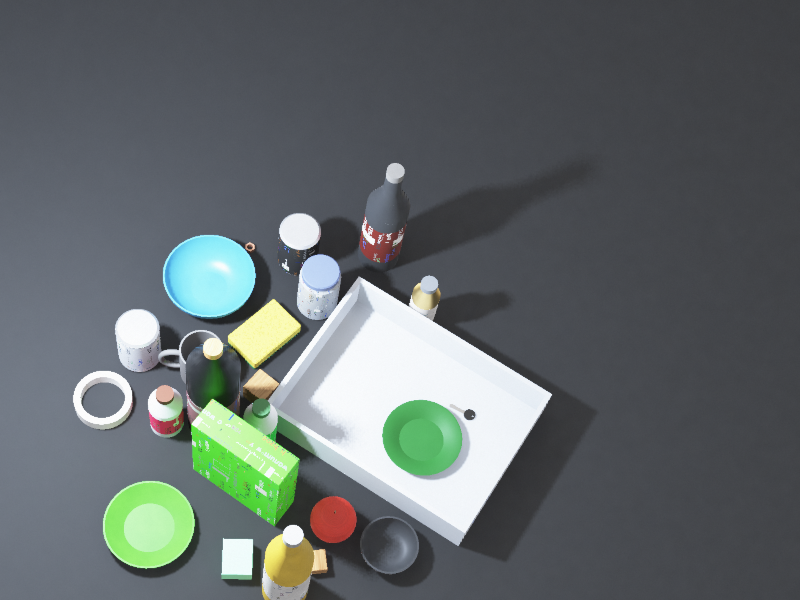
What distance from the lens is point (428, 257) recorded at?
9.022 ft

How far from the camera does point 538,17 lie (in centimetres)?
302.2

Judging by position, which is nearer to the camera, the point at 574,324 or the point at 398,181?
the point at 398,181

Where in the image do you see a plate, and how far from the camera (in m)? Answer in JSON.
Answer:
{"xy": [148, 524], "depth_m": 2.466}

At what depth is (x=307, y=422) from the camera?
2577 millimetres

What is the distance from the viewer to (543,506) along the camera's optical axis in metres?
2.561

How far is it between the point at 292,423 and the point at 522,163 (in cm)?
73.0

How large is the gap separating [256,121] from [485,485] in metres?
0.834

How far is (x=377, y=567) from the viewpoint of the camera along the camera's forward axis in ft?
8.096

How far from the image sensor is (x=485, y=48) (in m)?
2.973

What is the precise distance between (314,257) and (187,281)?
0.833ft

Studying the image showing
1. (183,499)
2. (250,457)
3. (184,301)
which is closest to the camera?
(250,457)

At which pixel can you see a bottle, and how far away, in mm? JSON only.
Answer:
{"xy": [384, 223], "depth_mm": 2559}

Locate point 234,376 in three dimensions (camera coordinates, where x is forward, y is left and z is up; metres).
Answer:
(2.343, 0.262, -0.121)

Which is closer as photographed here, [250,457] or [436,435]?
[250,457]

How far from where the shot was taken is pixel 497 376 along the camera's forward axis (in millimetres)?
2616

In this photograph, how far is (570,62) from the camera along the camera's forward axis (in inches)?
117.36

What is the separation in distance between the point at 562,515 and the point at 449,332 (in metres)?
0.373

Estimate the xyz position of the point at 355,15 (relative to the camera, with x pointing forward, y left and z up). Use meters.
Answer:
(2.973, 0.089, 0.572)
